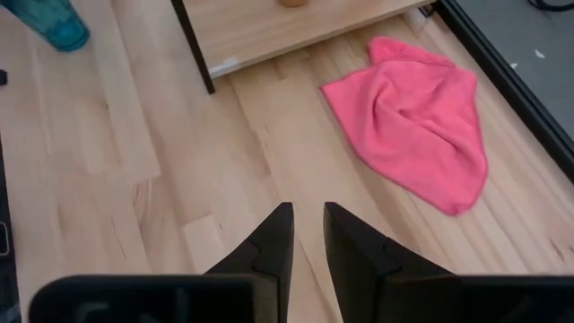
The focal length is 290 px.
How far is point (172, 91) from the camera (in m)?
0.447
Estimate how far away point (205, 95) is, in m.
0.446
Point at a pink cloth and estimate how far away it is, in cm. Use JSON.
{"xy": [404, 106], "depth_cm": 42.3}
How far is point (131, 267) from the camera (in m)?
0.358
